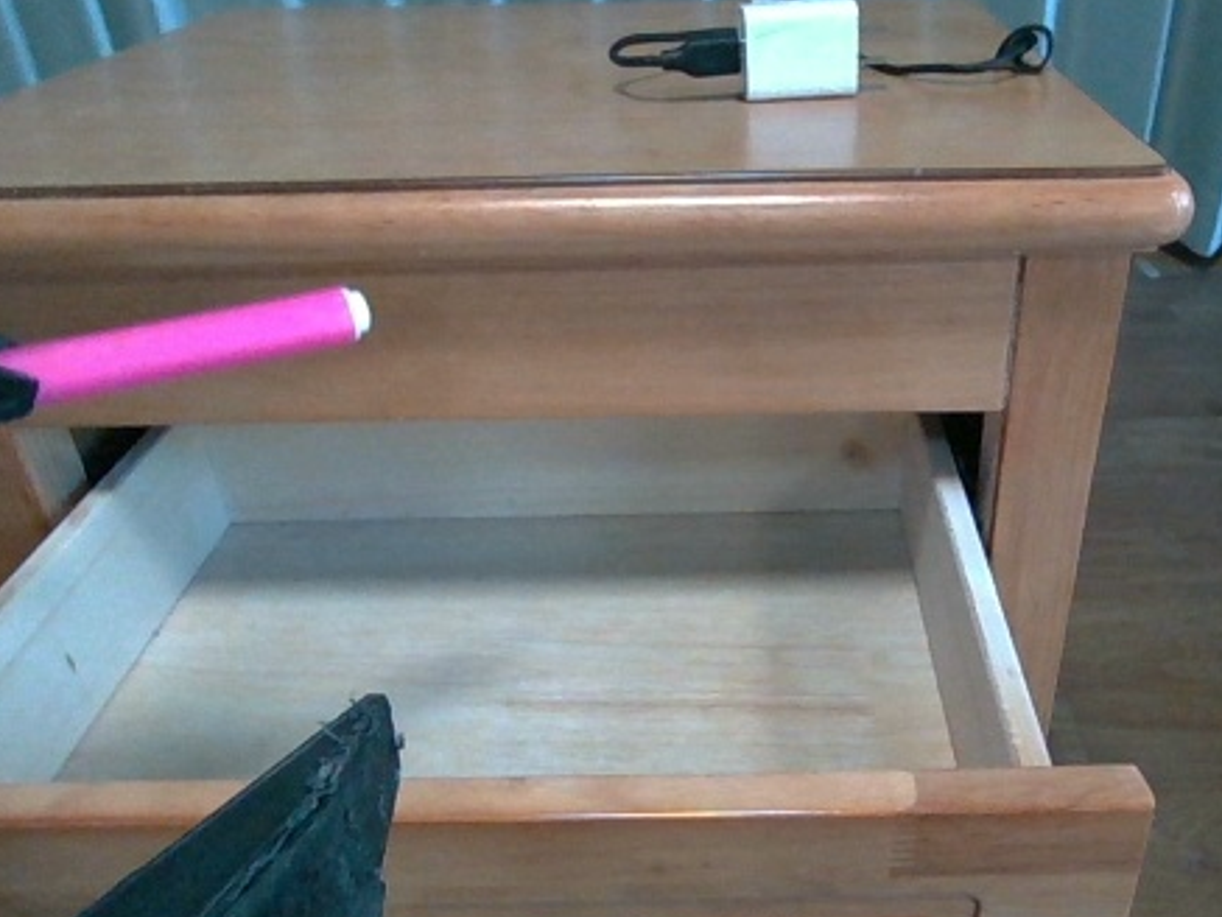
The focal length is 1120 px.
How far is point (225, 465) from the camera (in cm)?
52.8
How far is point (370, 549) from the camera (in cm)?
52.5
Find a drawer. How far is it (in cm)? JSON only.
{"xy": [745, 854], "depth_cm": 26.4}
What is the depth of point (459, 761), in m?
0.42
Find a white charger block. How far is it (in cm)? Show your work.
Location: (801, 43)
Edges: (746, 48), (857, 43)
Span in pixels = sqrt((857 - 746)^2 + (48 - 43)^2) = 111 px
Physical span ≈ 4.5 cm
Distance from the camera = focal length * physical span / span in pixels = 1120 * 4.5 / 111 = 45.4 cm
